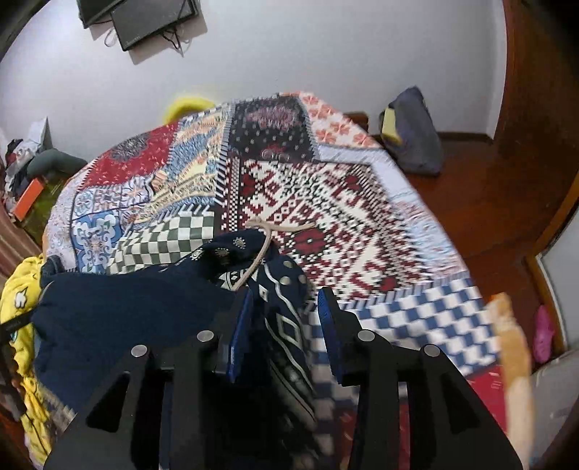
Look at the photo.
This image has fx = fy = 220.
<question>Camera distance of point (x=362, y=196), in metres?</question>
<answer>0.280</answer>
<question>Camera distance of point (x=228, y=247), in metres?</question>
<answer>0.196</answer>
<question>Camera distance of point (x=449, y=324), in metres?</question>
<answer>0.145</answer>
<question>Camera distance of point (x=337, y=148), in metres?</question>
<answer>0.342</answer>
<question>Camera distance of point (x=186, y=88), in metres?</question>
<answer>0.850</answer>
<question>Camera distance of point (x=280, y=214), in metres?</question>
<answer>0.278</answer>
